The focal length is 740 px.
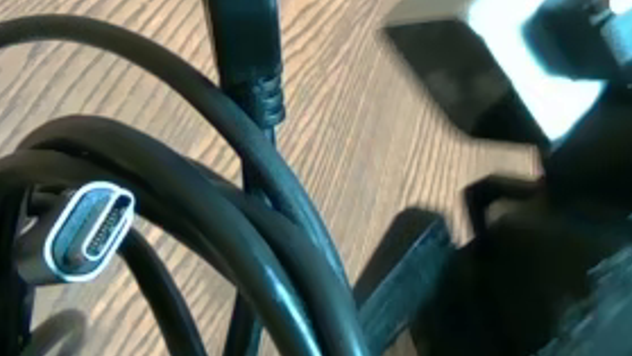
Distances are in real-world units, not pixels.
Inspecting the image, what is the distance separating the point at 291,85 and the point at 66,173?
1.689ft

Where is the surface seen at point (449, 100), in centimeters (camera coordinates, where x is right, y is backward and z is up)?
(3.3, -18.0, 1.9)

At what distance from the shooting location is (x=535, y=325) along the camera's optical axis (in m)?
0.195

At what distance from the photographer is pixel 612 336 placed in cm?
13.4

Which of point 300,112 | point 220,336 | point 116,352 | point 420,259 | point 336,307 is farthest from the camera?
point 300,112

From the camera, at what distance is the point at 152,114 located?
500 mm

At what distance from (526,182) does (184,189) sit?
13.6 centimetres

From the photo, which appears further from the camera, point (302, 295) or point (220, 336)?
point (220, 336)

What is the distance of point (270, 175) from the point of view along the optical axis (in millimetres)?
98

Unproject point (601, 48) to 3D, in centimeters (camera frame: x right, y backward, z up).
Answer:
(6.0, -14.9, 2.7)

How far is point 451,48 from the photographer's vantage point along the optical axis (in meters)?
0.162

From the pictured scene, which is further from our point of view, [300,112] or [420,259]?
[300,112]

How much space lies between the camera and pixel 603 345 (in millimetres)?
133

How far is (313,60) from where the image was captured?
654 mm

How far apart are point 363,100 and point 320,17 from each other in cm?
9.9

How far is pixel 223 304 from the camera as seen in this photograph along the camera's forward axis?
445mm

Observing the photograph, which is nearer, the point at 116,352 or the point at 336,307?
the point at 336,307

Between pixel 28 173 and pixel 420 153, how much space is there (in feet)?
1.908

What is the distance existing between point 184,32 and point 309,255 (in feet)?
1.650

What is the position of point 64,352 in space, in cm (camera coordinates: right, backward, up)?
(-12.0, -36.5, -8.4)

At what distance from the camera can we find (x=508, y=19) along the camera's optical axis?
15.1 centimetres

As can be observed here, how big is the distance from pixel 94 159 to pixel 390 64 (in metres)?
0.649

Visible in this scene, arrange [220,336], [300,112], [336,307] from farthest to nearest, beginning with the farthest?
[300,112] → [220,336] → [336,307]
